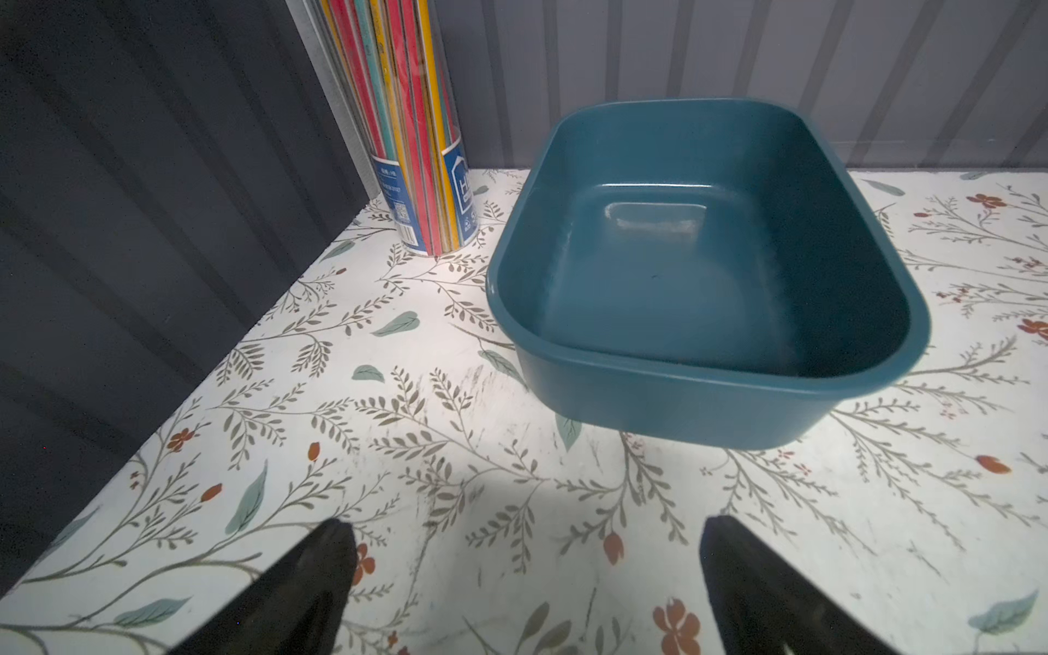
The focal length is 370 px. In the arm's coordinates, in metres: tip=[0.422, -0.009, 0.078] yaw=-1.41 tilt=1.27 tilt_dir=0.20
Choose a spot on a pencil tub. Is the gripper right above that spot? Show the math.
Pencil tub: at (380, 37)
Spot straight below the gripper: (544, 597)
Offset right in the picture ≈ -0.070 m
Offset up in the picture ≈ 0.216 m
Picture right, in the arm's axes = (cos(yaw), sin(yaw)) = (cos(-1.41), sin(-1.41)) = (0.160, -0.987)
Picture up, in the arm's axes = (-sin(yaw), cos(yaw)) = (0.987, 0.160)
Move = offset right × picture right + offset up × picture up = -0.070 × (0.160, -0.987) + 0.216 × (0.987, 0.160) = (0.202, 0.104) m
Goal = tip + move = (0.422, -0.009) + (0.202, 0.104) = (0.624, 0.095) m
Distance to move = √(0.202² + 0.104²) = 0.227 m
Lined up (within 0.02 m)? 0.227 ≥ 0.02, so no
